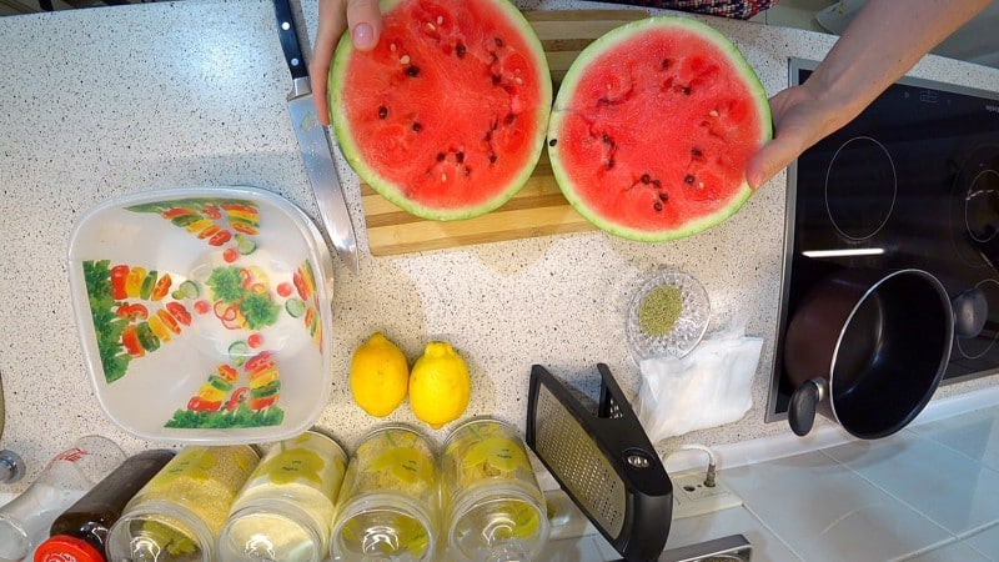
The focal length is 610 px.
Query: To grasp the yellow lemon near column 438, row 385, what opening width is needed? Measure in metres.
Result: Roughly 0.056 metres
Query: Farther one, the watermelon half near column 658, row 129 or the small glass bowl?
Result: The small glass bowl
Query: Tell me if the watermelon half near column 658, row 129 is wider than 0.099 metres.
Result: Yes
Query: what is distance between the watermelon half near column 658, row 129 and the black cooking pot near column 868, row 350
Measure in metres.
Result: Roughly 0.376 metres
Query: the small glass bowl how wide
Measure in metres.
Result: Roughly 0.089 metres
